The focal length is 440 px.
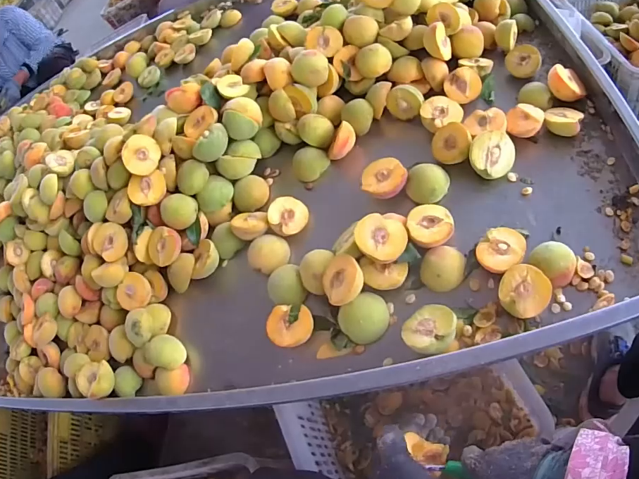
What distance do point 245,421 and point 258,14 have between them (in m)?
1.017

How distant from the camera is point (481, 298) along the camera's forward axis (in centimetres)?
49.8

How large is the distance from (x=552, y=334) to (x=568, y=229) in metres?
0.170

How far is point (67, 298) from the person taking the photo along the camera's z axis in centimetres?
66.5

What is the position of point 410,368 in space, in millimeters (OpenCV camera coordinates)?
(94, 138, 441)

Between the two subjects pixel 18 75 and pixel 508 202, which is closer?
pixel 508 202

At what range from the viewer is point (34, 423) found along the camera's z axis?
0.972 meters

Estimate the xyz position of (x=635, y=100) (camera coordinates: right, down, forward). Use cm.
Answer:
(72.1, -31.8, 76.6)

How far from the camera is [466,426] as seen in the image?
0.582 m

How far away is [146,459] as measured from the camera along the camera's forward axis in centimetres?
94.7

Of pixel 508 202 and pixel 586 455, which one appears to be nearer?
pixel 586 455

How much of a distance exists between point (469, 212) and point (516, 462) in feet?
1.111

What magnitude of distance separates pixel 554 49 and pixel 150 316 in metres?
0.809

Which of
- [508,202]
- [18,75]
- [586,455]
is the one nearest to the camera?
[586,455]

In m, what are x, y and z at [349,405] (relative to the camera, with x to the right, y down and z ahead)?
(0.049, 0.314, 0.778)

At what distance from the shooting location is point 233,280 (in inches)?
25.81

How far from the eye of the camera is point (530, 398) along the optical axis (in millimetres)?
513

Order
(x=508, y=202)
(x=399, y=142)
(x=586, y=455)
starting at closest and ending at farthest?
1. (x=586, y=455)
2. (x=508, y=202)
3. (x=399, y=142)

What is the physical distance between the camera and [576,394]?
717 millimetres

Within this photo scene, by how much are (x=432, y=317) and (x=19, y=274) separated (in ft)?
2.539

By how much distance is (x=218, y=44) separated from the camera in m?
1.018

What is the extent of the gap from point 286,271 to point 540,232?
0.345 metres
